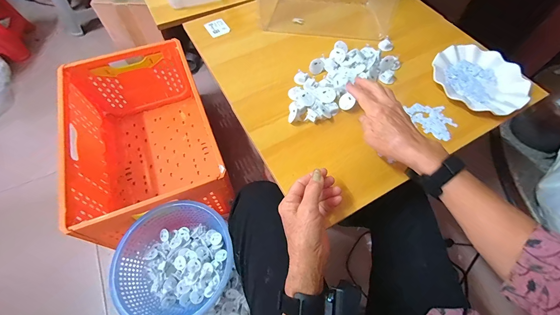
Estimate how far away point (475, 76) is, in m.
0.528
